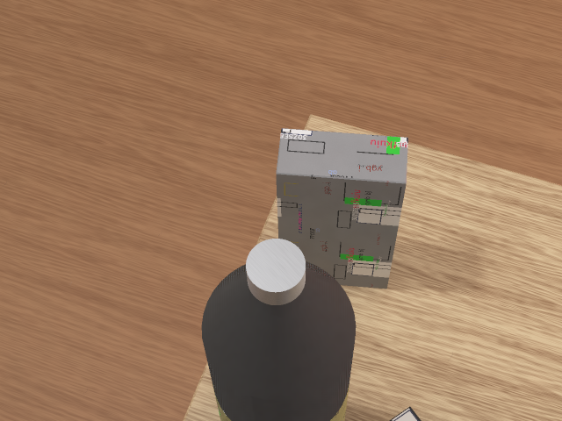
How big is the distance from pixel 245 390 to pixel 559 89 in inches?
64.26

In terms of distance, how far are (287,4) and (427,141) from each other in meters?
0.45

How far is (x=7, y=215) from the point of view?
6.224 ft

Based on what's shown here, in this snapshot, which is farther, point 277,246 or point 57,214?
point 57,214

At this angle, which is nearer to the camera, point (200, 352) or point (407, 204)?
point (407, 204)

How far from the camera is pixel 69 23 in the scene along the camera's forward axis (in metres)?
2.13

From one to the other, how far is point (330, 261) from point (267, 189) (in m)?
1.13

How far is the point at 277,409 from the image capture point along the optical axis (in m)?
0.55

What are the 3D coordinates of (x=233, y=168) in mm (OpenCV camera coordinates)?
(-94, -82, 1940)

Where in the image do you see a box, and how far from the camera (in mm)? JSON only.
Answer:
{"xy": [342, 201], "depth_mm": 708}

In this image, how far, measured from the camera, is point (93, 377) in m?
1.73

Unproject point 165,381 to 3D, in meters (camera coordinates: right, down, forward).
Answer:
(-0.202, 0.299, 1.728)

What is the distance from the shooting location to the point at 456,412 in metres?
0.78

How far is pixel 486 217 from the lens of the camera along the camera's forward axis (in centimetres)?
86.1

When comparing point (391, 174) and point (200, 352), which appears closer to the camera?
point (391, 174)

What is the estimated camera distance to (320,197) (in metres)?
0.71

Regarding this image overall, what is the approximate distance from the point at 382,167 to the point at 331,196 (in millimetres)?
45

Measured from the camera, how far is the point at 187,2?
2152 millimetres
